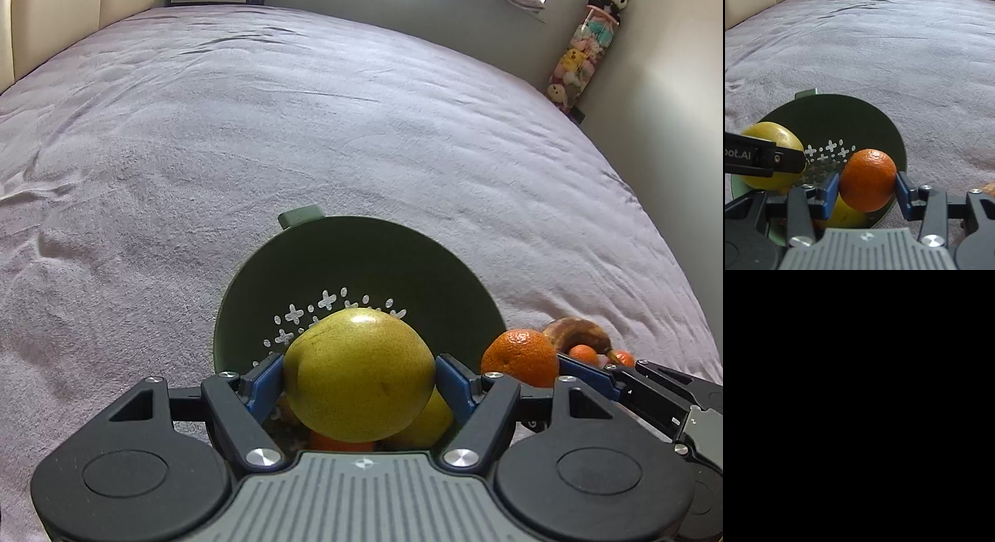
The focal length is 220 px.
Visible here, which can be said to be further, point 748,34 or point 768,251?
point 748,34

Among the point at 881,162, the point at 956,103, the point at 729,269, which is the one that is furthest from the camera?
the point at 956,103

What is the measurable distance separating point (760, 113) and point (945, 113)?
0.357 metres

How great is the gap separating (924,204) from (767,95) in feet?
1.508

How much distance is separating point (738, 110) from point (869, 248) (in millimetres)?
475

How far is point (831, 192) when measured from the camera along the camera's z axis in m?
0.115

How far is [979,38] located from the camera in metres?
0.623

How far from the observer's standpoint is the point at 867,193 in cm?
13.5

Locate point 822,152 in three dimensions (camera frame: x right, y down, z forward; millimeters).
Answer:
(-57, 27, 339)

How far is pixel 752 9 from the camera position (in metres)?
1.106

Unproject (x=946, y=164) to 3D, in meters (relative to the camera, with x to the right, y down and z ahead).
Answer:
(0.123, 0.044, 0.304)

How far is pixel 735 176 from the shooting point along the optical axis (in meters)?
0.231

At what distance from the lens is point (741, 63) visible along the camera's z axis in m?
0.623

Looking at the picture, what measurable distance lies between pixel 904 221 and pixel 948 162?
4.51 inches

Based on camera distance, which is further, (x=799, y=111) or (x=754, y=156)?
(x=799, y=111)

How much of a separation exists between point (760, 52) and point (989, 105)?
0.691 meters

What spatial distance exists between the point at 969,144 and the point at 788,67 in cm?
47.2

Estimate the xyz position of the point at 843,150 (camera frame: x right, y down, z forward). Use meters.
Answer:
(-0.024, 0.023, 0.335)

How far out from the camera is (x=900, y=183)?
0.399 ft

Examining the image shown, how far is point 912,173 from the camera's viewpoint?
0.300 meters

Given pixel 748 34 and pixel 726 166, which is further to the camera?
pixel 748 34

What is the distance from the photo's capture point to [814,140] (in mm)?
336

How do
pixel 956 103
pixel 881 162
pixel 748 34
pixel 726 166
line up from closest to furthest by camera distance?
1. pixel 726 166
2. pixel 881 162
3. pixel 956 103
4. pixel 748 34
